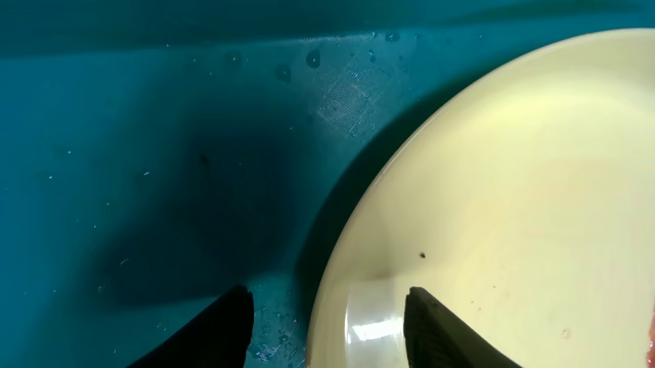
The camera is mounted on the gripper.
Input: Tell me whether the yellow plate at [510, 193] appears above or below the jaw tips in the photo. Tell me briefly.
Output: The yellow plate at [510, 193] appears above the jaw tips in the photo.
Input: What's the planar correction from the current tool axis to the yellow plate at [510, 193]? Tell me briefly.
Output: It needs 6.1 centimeters to the right and 2.1 centimeters up.
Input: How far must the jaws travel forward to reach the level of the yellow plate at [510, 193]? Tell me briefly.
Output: I'd say 2.8 centimeters.
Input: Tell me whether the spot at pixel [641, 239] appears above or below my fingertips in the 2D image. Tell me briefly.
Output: In the 2D image, the spot at pixel [641, 239] is above the fingertips.
